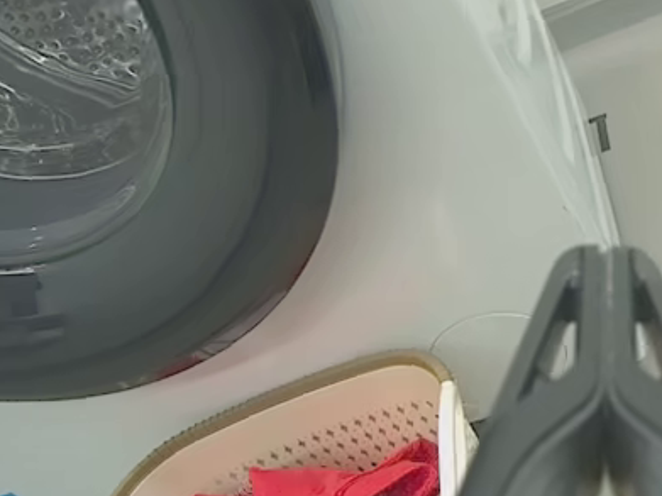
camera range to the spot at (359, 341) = 55.6 cm.
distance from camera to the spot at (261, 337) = 56.1 cm.
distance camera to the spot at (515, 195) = 47.6 cm.
